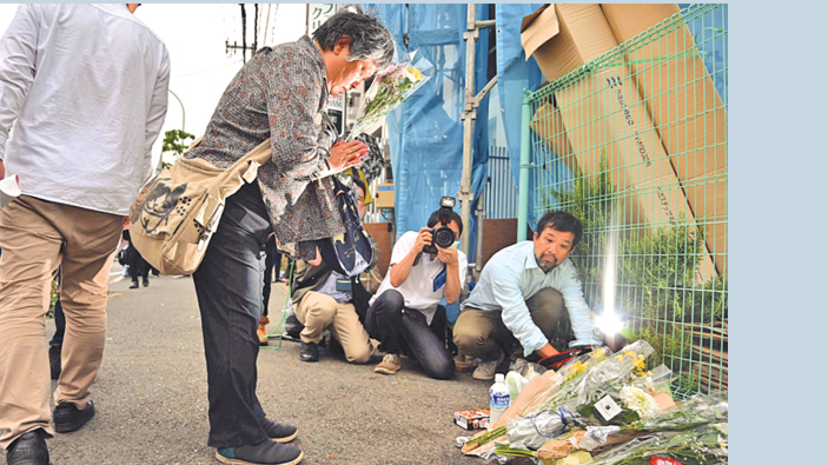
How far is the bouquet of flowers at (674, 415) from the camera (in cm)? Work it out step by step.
Endpoints: (629, 426), (727, 408)
Actual size ≈ 30.6 cm
Size in the image = sqrt((727 - 629)^2 + (426 - 408)^2) = 100 px
Focal length ≈ 540 px
Distance from the camera = focal length * actual size / size in the image = 540 * 30.6 / 100 = 165.2 cm
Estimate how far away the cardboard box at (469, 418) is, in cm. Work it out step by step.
Endpoints: (453, 421), (489, 417)
Actual size ≈ 15.3 cm
Size in the image = sqrt((489 - 453)^2 + (421 - 417)^2) = 36 px
Distance from the camera = focal length * actual size / size in the image = 540 * 15.3 / 36 = 229.5 cm
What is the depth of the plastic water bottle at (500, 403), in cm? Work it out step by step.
Endpoints: (495, 373), (495, 423)
Actual size ≈ 20.1 cm
Size in the image = 423 - 373 = 50 px
Distance from the camera = focal length * actual size / size in the image = 540 * 20.1 / 50 = 217.1 cm
